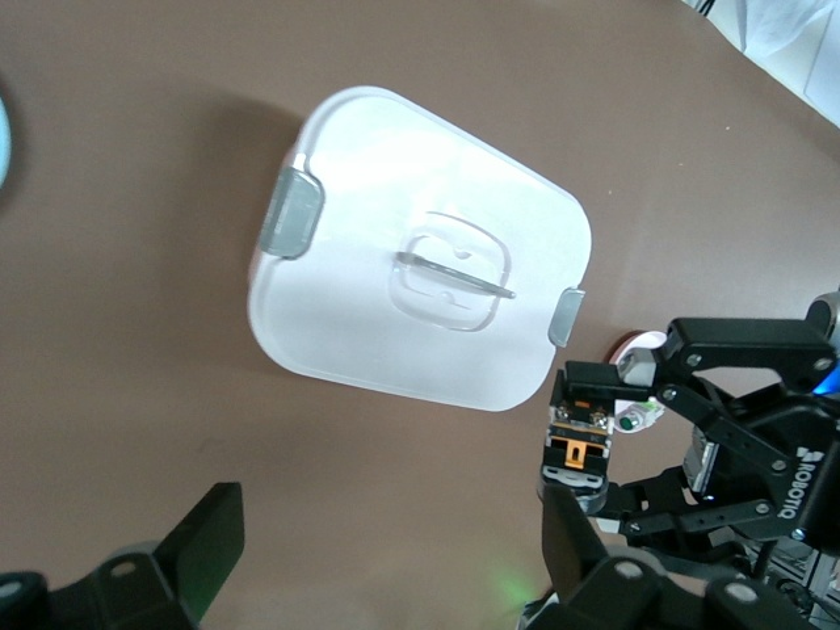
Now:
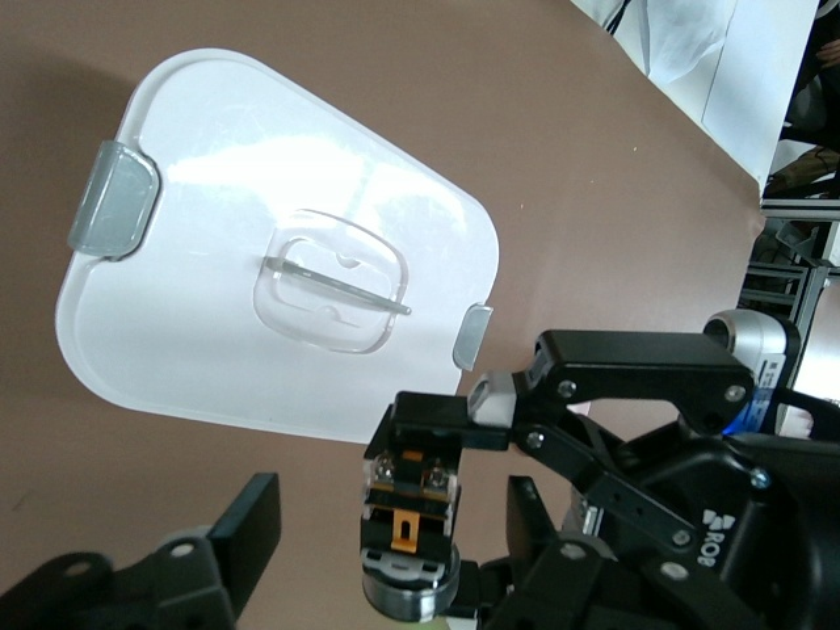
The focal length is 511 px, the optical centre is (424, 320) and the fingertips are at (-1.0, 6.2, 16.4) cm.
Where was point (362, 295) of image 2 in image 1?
[475, 282]
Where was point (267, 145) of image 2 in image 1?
[402, 160]
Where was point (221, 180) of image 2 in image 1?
[366, 192]
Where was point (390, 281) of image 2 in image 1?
[496, 269]
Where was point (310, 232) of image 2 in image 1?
[432, 230]
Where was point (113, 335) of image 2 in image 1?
[289, 317]
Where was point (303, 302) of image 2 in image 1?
[426, 289]
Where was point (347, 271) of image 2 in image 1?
[461, 261]
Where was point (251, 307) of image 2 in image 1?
[386, 294]
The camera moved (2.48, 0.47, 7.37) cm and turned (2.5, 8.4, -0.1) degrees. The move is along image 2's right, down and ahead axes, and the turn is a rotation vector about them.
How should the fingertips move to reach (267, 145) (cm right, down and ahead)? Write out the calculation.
Match in image 1: (402, 160)
Lens distortion: small
Corrected for the turn = (402, 160) rotated by (-2.5, -8.4, 0.1) degrees = (327, 182)
Disparity in x = 327 - 267 = 60 px
Pixels from centre = 327 - 424 = -97 px
Depth = (focal length · move right - pixels from centre · move ahead) / disparity = (511 · 2.48 - (-97) · 7.37) / 60 = (1267.28 - (-714.89)) / 60 = 1982.17 / 60 = 33.0 cm
Right of the camera = (x - centre x) · depth / focal length = (267 - 424) · 33.0 / 511 = -10.1 cm
Down from the camera = (y - centre y) · depth / focal length = (145 - 320) · 33.0 / 511 = -11.3 cm
Offset = (right, down, depth) - fingertips = (-10.1, -11.3, 33.0) - (-1.0, 6.2, 16.4) = (-9.1, -17.5, 16.6) cm
Between the fingers? no
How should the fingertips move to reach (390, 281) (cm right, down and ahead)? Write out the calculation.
Match in image 1: (496, 269)
Lens distortion: small
Corrected for the turn = (496, 269) rotated by (-2.5, -8.4, 0.1) degrees = (421, 292)
Disparity in x = 421 - 390 = 31 px
Pixels from centre = 421 - 424 = -3 px
Depth = (focal length · move right - pixels from centre · move ahead) / disparity = (511 · 2.48 - (-3) · 7.37) / 31 = (1267.28 - (-22.11)) / 31 = 1289.39 / 31 = 41.6 cm
Right of the camera = (x - centre x) · depth / focal length = (390 - 424) · 41.6 / 511 = -2.8 cm
Down from the camera = (y - centre y) · depth / focal length = (281 - 320) · 41.6 / 511 = -3.2 cm
Offset = (right, down, depth) - fingertips = (-2.8, -3.2, 41.6) - (-1.0, 6.2, 16.4) = (-1.8, -9.4, 25.2) cm
Between the fingers? no
